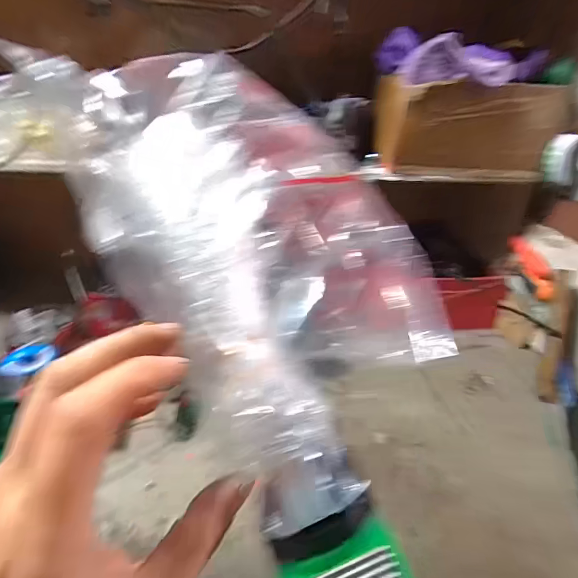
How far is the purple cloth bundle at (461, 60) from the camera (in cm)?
52.7
